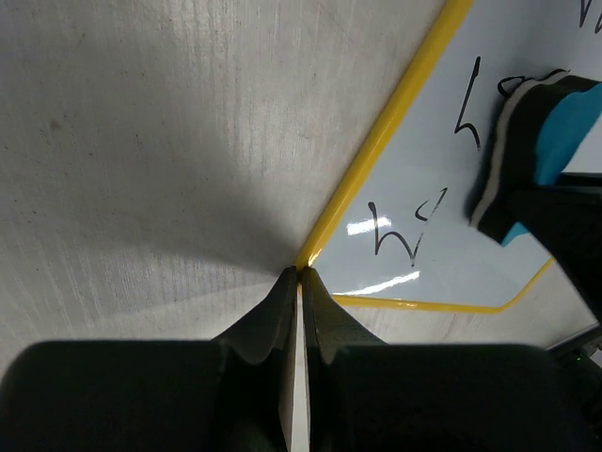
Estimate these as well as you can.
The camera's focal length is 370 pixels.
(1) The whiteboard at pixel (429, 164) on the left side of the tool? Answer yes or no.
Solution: No.
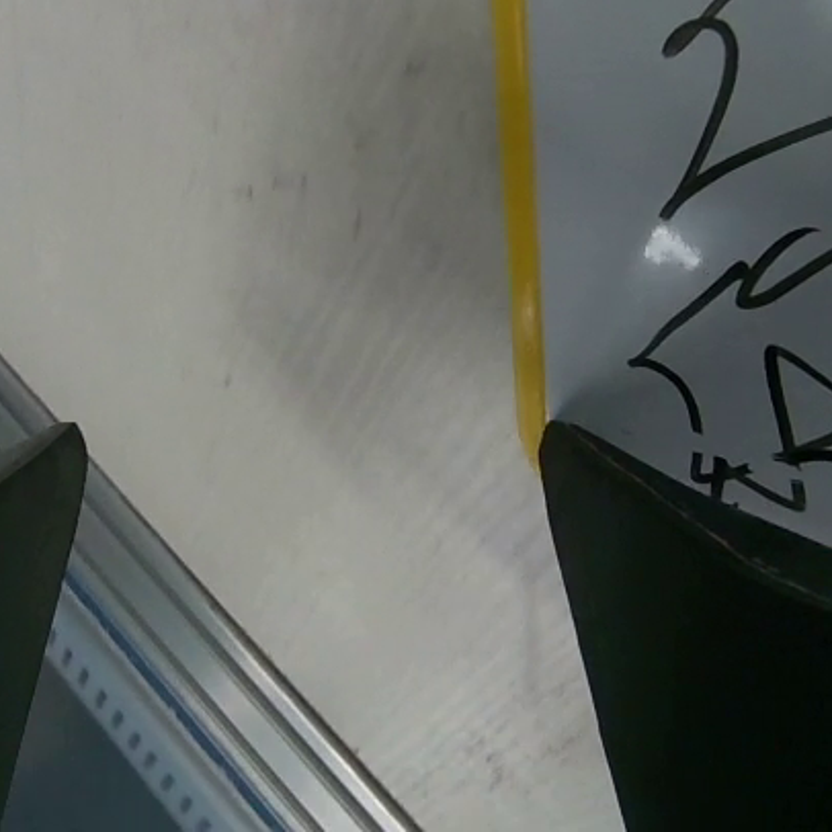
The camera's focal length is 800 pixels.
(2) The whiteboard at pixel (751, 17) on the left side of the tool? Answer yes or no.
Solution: No.
